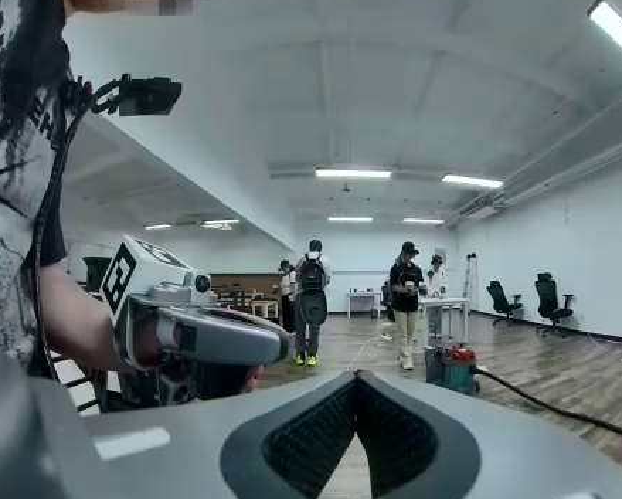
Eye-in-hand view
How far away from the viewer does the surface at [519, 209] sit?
Around 332.9 centimeters.
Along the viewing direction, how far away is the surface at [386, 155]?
Around 392.5 centimeters.
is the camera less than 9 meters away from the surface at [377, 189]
Yes.
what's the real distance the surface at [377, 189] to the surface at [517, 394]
Around 472.0 centimeters.
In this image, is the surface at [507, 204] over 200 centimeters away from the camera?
Yes.
